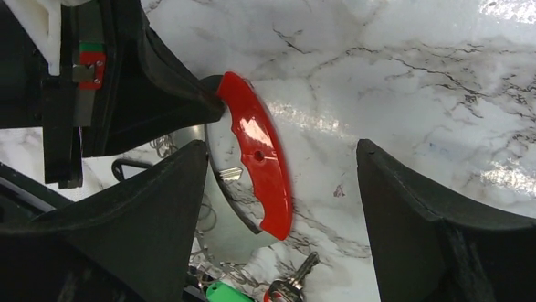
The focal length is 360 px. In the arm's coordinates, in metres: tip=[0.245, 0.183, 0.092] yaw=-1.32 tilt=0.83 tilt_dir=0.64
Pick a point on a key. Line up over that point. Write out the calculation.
Key: pixel (285, 291)
Spot straight below the gripper: (334, 117)
Offset right in the picture ≈ -0.037 m
Offset up in the picture ≈ -0.127 m
Picture right, in the arm's axes = (cos(yaw), sin(yaw)) = (cos(-1.32), sin(-1.32)) = (0.248, -0.969)
Picture up, in the arm's axes = (-sin(yaw), cos(yaw)) = (0.969, 0.248)
Move = offset right × picture right + offset up × picture up = -0.037 × (0.248, -0.969) + (-0.127) × (0.969, 0.248) = (-0.132, 0.004) m
Target = tip + move = (0.245, 0.183) + (-0.132, 0.004) = (0.113, 0.187) m
Length of the move = √((-0.132)² + 0.004²) = 0.132 m
Lined up to begin with (within 0.02 m)? 0.132 ≥ 0.02, so no
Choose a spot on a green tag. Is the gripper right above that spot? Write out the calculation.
Green tag: pixel (228, 299)
Spot straight below the gripper: (334, 117)
Offset right in the picture ≈ -0.086 m
Offset up in the picture ≈ -0.148 m
Picture right, in the arm's axes = (cos(yaw), sin(yaw)) = (cos(-1.32), sin(-1.32)) = (0.248, -0.969)
Picture up, in the arm's axes = (-sin(yaw), cos(yaw)) = (0.969, 0.248)
Move = offset right × picture right + offset up × picture up = -0.086 × (0.248, -0.969) + (-0.148) × (0.969, 0.248) = (-0.165, 0.047) m
Target = tip + move = (0.245, 0.183) + (-0.165, 0.047) = (0.080, 0.230) m
Length of the move = √((-0.165)² + 0.047²) = 0.172 m
Lined up (within 0.02 m)? 0.172 ≥ 0.02, so no
